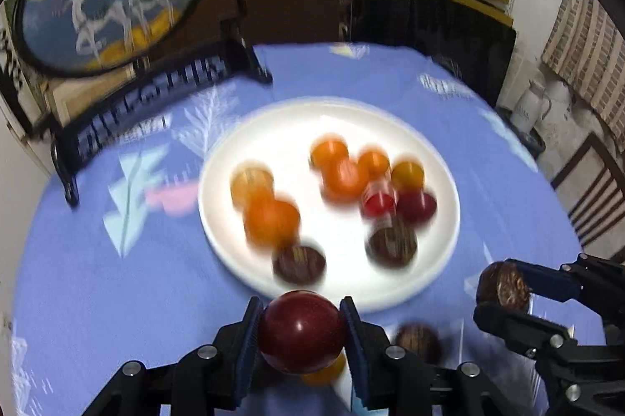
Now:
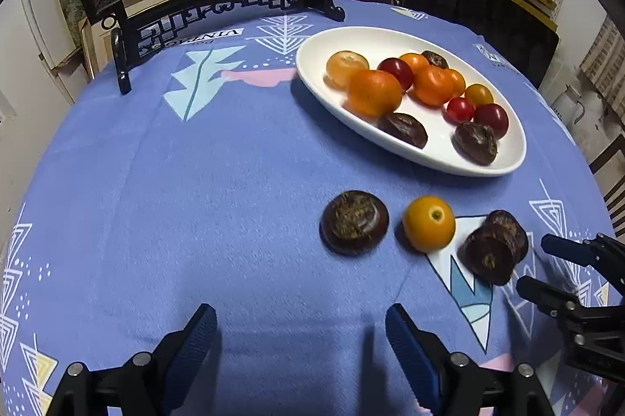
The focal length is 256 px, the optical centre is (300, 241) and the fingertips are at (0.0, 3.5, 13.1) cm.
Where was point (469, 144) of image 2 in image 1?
[382, 256]
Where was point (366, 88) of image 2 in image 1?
[257, 228]
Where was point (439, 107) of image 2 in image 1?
[358, 201]
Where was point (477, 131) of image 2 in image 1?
[390, 241]
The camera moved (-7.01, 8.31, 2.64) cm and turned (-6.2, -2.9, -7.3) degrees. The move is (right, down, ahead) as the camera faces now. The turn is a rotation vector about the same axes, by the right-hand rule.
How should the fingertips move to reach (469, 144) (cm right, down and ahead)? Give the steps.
Match in image 1: (382, 256)
Lens distortion: too large to triangulate
Depth by eye ≈ 17.2 cm
Right of the camera ≈ 14.4 cm
Down from the camera ≈ -8.2 cm
From the fingertips = (right, down, depth) − fingertips = (14.4, -8.2, 17.2) − (0.0, 3.5, 13.1) = (14.4, -11.7, 4.1) cm
Between the fingers? no
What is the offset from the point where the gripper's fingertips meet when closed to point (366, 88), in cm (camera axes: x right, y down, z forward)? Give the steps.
Match in image 1: (257, 228)
Lens distortion: too large to triangulate
Depth by eye ≈ 16.4 cm
Right of the camera ≈ 5.0 cm
Down from the camera ≈ -11.6 cm
From the fingertips = (right, down, depth) − fingertips = (5.0, -11.6, 16.4) − (0.0, 3.5, 13.1) = (5.0, -15.1, 3.3) cm
Between the fingers? no
